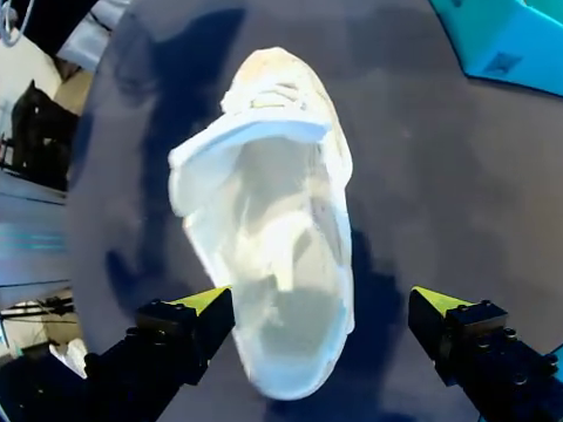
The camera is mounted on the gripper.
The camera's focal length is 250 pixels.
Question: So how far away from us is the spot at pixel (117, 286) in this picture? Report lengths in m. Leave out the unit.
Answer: 0.278

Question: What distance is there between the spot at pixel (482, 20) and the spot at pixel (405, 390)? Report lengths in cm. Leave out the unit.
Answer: 42.5

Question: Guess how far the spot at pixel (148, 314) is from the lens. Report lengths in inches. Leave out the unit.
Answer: 2.8

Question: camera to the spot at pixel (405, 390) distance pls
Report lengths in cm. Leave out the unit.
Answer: 19.5

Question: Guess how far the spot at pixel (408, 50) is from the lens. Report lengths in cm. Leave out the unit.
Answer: 22.6

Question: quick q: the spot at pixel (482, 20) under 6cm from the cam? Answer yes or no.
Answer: no

